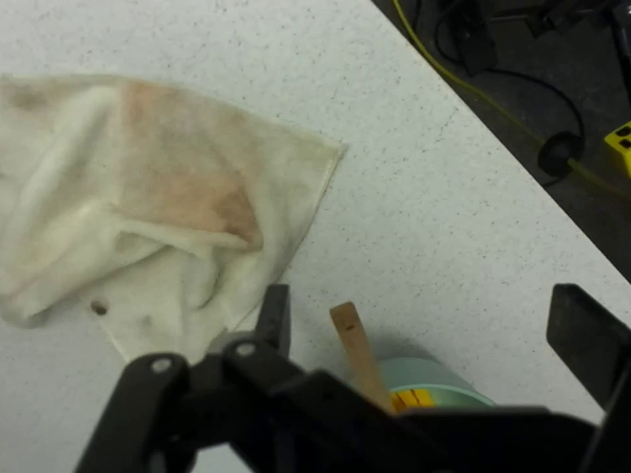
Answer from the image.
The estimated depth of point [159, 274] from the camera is 0.394 m.
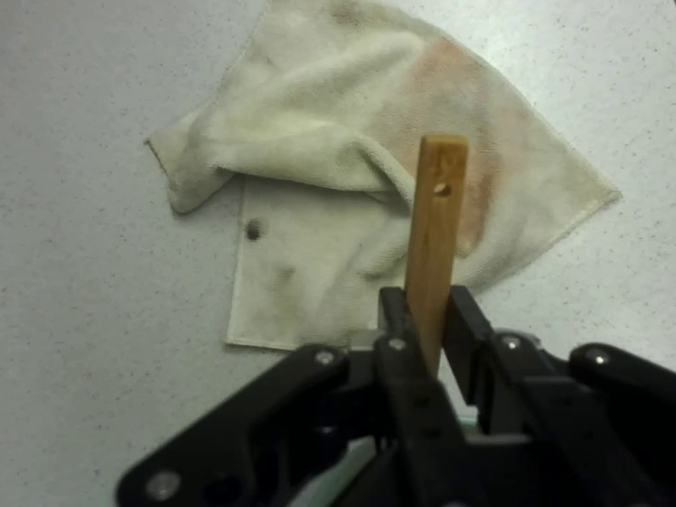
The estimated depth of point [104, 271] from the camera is 0.385 m.
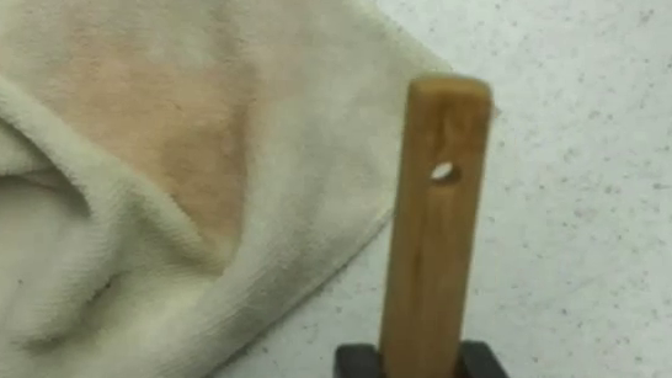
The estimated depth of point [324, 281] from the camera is 0.304 m.
